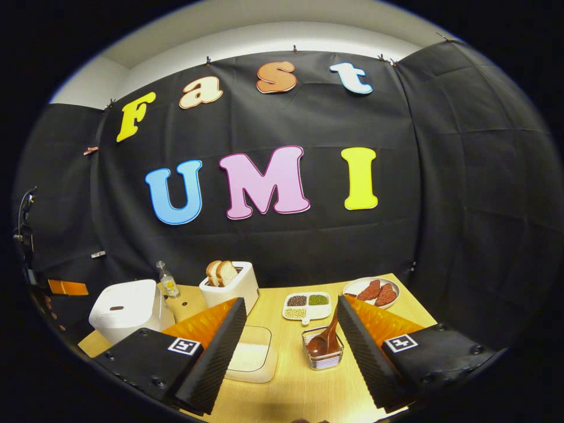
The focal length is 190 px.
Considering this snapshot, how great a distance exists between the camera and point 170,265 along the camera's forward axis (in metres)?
0.805

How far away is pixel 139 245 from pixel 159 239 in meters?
0.158

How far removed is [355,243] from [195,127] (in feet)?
3.156

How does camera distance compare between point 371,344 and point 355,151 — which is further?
point 355,151

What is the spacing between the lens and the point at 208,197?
78.0cm

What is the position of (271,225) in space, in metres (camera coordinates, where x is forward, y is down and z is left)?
(0.801, 0.070, 0.047)

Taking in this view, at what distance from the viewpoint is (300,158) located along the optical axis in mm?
775

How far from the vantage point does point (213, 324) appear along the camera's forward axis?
0.094 m

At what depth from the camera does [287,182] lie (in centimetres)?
78.2

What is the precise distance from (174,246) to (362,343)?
935mm

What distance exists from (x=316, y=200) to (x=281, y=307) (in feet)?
1.681

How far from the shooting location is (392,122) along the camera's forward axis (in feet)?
2.473

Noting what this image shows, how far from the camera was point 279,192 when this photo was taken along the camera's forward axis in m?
0.784

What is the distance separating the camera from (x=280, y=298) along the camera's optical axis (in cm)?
64.3

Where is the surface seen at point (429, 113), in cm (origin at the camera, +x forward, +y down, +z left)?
(60.8, -58.8, -75.3)

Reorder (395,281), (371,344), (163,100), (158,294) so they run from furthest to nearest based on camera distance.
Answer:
(163,100)
(395,281)
(158,294)
(371,344)

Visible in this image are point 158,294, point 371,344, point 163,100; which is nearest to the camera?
point 371,344

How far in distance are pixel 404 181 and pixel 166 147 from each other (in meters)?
1.172

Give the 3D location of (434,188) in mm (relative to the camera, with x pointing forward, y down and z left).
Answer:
(701, -139, -757)

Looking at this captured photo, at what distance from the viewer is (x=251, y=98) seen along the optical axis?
2.378ft

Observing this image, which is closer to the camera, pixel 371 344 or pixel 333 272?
pixel 371 344

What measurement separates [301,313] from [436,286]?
2.477 feet

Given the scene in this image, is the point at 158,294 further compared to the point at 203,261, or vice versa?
the point at 203,261
